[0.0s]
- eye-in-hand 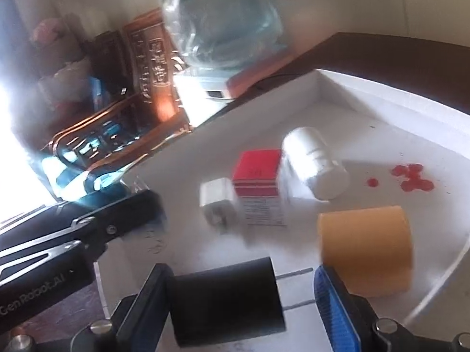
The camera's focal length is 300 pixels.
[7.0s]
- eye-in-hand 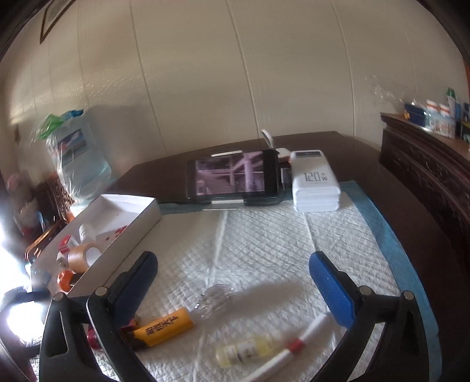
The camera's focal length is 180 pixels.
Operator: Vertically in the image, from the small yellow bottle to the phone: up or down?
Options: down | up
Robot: up
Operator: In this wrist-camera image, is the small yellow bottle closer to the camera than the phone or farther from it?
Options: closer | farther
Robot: closer
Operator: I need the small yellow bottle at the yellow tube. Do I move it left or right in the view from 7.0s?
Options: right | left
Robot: left
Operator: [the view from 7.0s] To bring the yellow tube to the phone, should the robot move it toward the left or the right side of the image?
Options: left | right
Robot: right
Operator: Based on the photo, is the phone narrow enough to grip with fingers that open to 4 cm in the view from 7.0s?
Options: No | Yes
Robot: No
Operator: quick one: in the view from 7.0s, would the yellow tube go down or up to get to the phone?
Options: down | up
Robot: up
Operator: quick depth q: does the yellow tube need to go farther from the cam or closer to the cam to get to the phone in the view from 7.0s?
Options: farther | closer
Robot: farther
